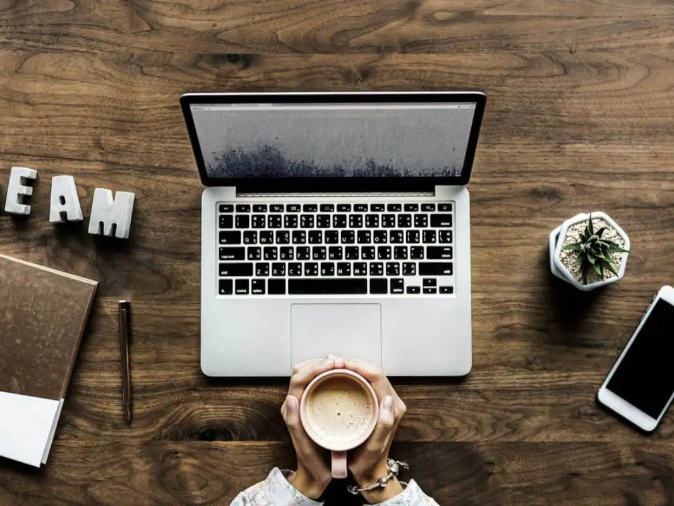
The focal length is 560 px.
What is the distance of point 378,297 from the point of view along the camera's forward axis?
0.87 m

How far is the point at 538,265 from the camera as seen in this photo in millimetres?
911

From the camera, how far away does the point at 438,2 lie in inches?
36.8

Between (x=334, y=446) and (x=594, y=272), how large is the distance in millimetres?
458

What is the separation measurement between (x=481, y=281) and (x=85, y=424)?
68 cm

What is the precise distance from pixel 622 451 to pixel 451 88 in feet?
2.14

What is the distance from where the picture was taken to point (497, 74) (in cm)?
93

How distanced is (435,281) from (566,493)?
403 millimetres

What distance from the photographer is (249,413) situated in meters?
0.91

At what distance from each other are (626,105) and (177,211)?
76cm

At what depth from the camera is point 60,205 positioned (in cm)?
90

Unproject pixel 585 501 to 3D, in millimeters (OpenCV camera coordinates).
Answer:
(399, 398, 900)

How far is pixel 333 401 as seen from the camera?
0.84m

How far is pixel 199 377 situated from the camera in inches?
35.7

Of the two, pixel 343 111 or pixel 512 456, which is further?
pixel 512 456

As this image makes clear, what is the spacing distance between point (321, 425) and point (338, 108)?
462 millimetres

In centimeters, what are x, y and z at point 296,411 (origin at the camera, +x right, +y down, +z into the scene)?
(-6, 24, 84)

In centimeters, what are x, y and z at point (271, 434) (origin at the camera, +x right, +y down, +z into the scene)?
(-11, 29, 91)

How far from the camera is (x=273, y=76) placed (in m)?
0.93
